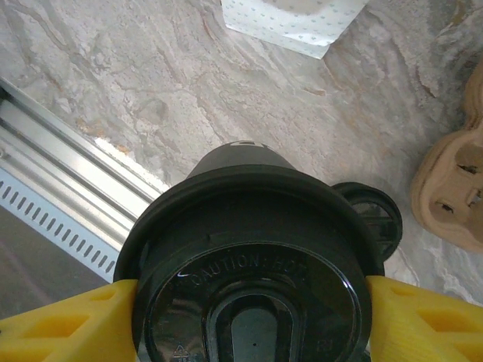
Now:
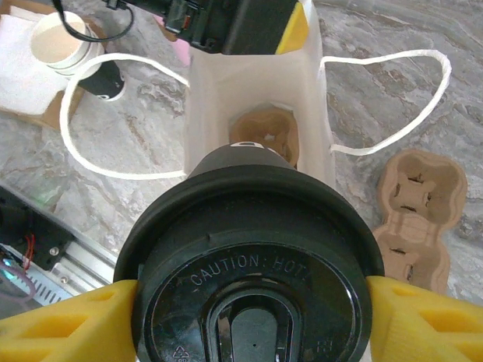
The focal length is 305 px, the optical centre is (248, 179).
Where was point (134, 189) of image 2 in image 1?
[98, 31]
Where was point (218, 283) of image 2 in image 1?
moved
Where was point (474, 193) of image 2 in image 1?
out of view
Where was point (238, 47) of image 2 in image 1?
moved
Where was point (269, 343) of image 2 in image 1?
moved
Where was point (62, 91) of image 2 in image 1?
out of view
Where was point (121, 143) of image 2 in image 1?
out of view
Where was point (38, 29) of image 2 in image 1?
out of view
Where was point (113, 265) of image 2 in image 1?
[69, 142]
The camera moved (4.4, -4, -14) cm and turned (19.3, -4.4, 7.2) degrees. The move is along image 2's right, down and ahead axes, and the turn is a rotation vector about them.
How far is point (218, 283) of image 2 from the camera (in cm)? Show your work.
Match in image 1: it moved, so can't triangulate
Depth ≈ 7.9 cm
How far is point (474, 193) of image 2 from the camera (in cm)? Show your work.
Match in image 1: out of view, so can't triangulate
Depth ≈ 45.5 cm
